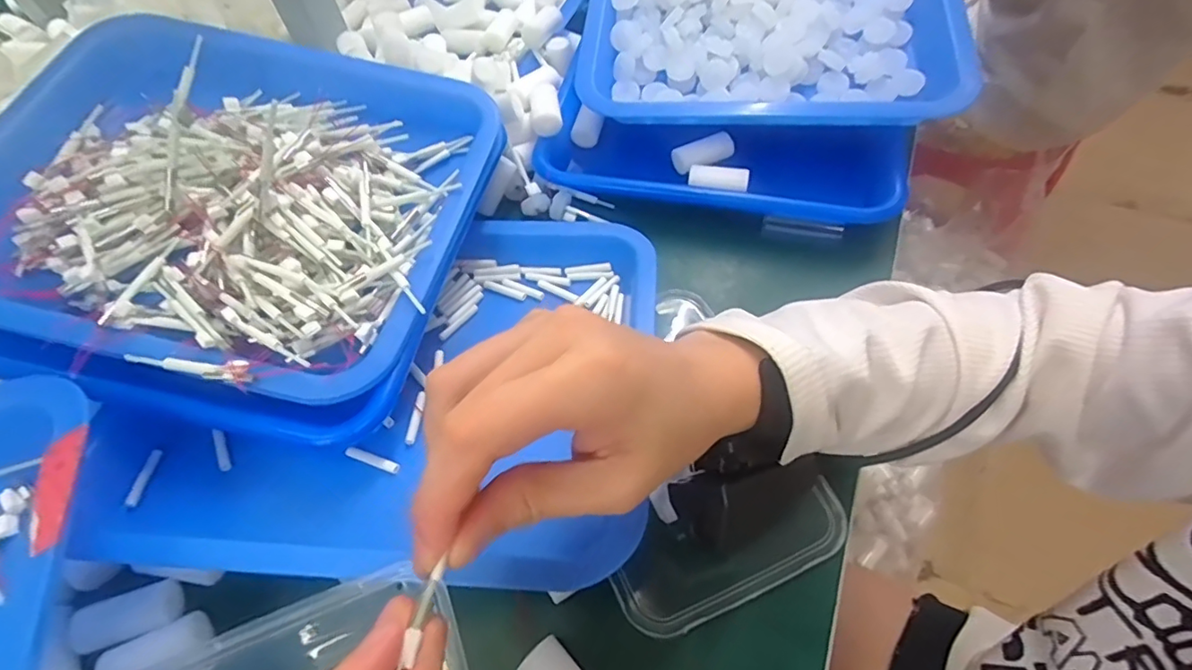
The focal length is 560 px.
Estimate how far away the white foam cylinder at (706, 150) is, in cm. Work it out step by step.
Endpoints: (672, 164), (734, 142)
Real size ~ 4.7 cm
Size in the image = sqrt((734 - 672)**2 + (164 - 142)**2) = 66 px
Depth = focal length * real size / size in the image = 560 * 4.7 / 66 = 39.9 cm
